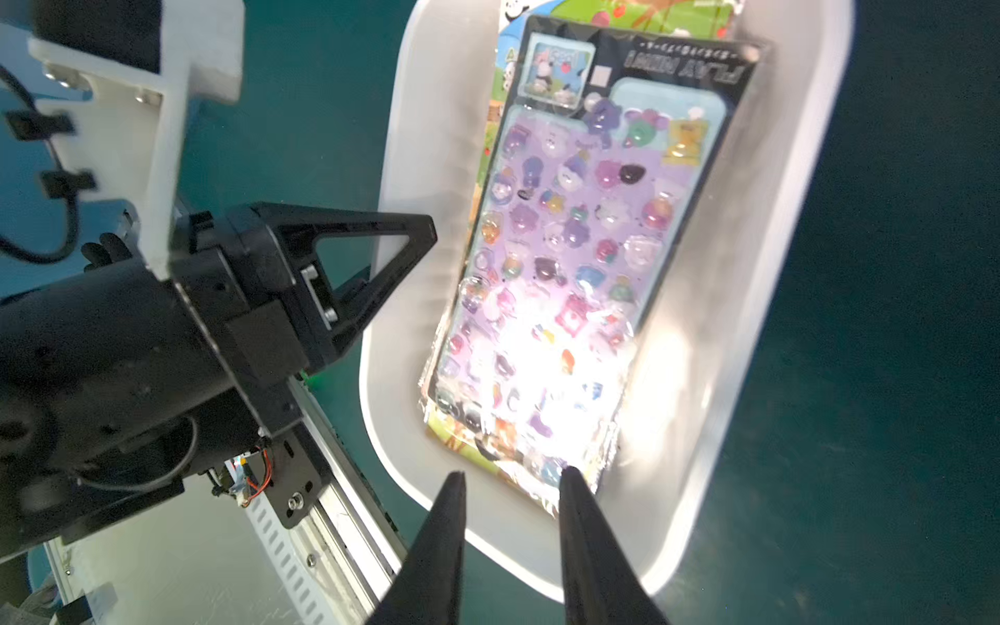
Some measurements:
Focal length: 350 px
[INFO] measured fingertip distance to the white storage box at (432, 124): 0.17 metres
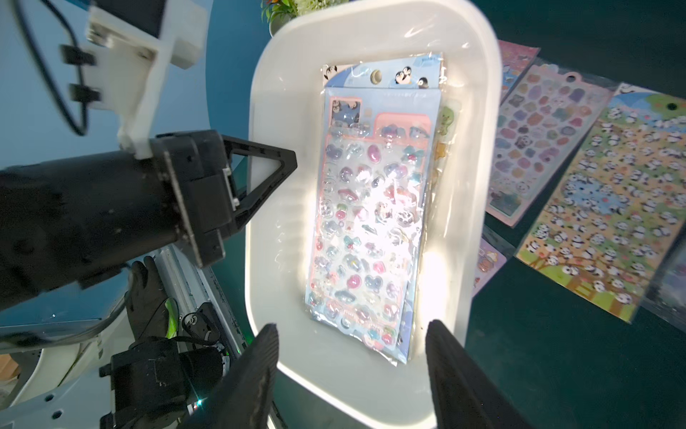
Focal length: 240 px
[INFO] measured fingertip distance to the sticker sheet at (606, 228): 0.31 metres
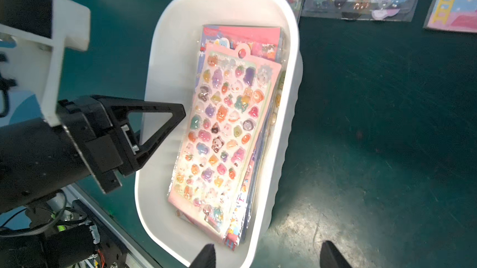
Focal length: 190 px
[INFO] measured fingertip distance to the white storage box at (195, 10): 0.23 metres
